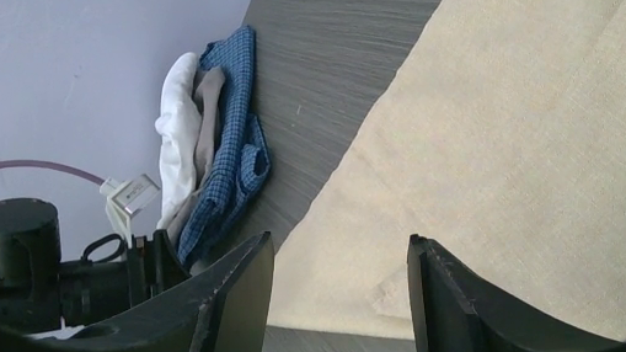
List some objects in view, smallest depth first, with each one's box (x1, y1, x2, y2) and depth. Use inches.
blue cloth: [178, 26, 271, 268], 21.3 in
white cloth: [155, 53, 202, 229], 22.5 in
gray cloth: [167, 68, 225, 246], 23.8 in

